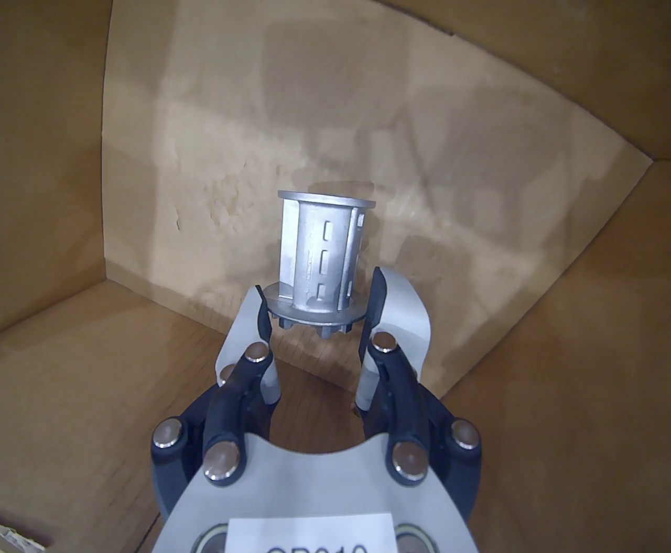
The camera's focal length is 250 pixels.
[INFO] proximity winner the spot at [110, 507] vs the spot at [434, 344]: The spot at [110, 507]
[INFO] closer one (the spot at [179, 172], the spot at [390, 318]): The spot at [390, 318]
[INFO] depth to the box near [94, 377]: 142 mm
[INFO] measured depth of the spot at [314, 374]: 202 mm
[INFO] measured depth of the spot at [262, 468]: 56 mm
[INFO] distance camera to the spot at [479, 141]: 117 mm
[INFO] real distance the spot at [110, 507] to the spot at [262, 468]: 112 mm
